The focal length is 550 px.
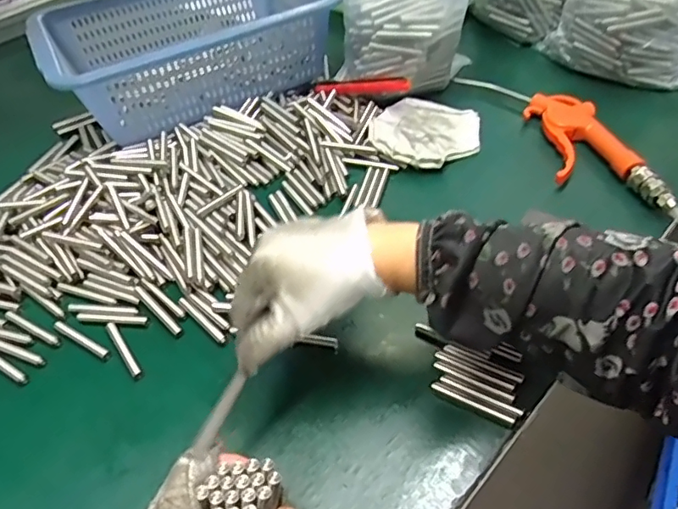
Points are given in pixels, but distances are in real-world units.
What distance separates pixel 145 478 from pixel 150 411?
0.154 ft

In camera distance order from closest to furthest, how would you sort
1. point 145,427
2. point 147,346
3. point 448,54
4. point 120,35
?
point 145,427, point 147,346, point 448,54, point 120,35

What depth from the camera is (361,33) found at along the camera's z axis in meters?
0.59

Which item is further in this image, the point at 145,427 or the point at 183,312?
the point at 183,312

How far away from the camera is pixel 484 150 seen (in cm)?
55.8

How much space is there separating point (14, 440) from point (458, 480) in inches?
11.92

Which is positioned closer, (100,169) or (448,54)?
(100,169)

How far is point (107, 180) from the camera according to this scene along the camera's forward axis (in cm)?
52.2

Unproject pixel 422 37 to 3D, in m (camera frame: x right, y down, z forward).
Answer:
(0.087, -0.225, 0.565)

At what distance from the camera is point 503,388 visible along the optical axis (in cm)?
37.0

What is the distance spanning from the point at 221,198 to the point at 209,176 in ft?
0.13

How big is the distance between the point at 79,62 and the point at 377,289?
1.841 ft

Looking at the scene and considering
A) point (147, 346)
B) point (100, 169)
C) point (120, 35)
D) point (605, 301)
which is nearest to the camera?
point (605, 301)

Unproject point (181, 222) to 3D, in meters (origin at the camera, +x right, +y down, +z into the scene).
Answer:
(-0.138, -0.028, 0.485)

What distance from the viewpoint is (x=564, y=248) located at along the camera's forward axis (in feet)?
0.97

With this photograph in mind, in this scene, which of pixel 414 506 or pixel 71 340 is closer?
pixel 414 506

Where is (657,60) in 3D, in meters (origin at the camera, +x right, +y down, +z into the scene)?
(0.356, -0.217, 0.597)

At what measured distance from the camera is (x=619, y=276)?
28.1 centimetres

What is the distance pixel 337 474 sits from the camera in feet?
1.14

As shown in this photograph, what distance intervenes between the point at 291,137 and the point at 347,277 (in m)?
0.29

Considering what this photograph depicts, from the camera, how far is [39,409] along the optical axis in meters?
0.40

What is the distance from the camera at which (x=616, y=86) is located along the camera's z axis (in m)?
0.64

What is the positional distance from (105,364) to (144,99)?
345 mm
